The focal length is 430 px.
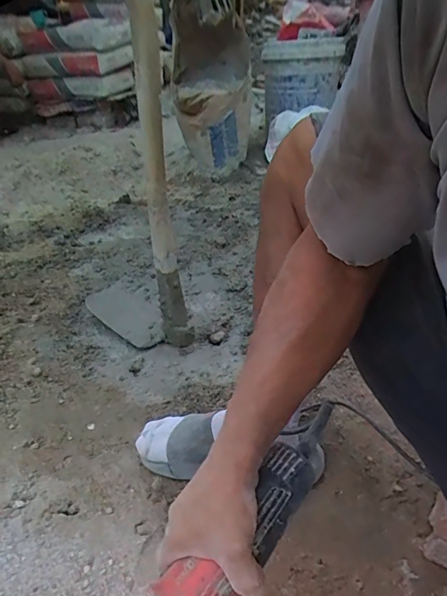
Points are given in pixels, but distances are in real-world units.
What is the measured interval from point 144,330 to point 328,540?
1.749 ft

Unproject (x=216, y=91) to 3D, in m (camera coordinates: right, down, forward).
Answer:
(-0.026, -0.671, 1.479)

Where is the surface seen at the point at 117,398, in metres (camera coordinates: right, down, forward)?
(-0.188, 0.178, 0.748)

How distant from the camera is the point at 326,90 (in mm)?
1704

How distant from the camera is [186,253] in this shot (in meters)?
1.212

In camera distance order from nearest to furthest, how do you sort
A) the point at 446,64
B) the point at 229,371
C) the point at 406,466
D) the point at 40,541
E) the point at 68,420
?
1. the point at 446,64
2. the point at 40,541
3. the point at 406,466
4. the point at 68,420
5. the point at 229,371

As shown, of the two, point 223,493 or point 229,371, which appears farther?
point 229,371

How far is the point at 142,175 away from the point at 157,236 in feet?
3.202

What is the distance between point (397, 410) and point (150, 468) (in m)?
0.353

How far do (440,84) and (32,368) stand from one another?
31.03 inches

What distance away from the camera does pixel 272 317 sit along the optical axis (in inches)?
14.62

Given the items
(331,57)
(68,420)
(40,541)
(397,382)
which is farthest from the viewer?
(331,57)

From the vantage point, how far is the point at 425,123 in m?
0.243

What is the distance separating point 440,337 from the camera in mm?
372

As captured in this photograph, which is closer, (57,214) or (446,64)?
(446,64)

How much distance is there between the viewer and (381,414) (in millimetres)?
657

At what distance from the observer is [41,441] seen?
0.661 metres

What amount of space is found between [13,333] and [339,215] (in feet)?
2.564

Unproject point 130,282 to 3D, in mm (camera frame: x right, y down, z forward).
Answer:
(-228, -37, 1060)

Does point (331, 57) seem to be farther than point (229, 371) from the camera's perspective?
Yes

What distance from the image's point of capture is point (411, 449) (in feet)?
2.000

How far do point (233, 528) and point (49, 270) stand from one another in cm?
98.9

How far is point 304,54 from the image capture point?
64.85 inches
